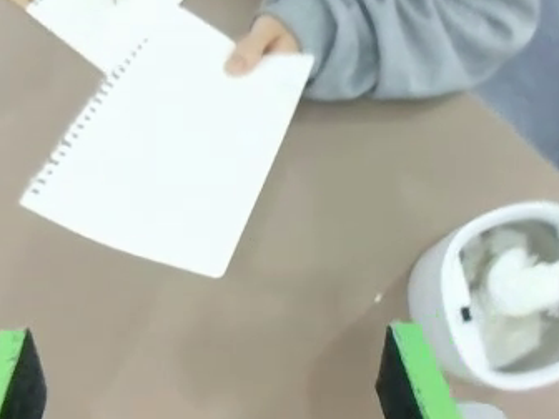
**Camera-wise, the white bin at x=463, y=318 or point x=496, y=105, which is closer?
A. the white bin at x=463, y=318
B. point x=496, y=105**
A

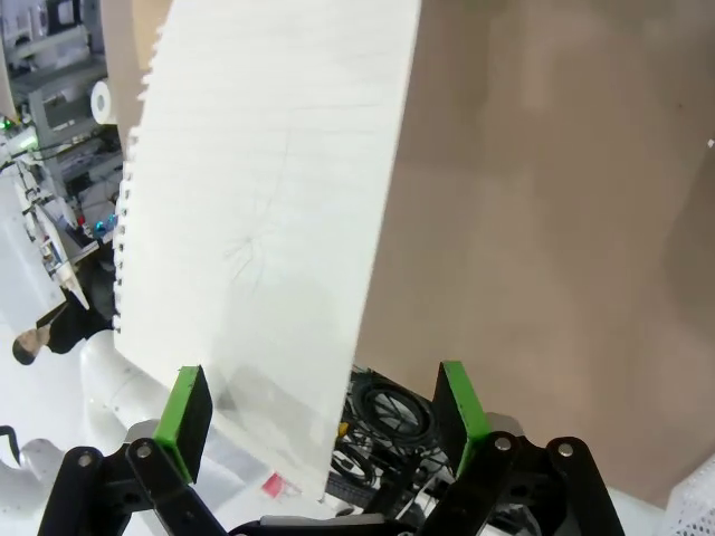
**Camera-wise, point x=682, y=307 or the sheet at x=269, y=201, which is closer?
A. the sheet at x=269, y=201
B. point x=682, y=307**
A

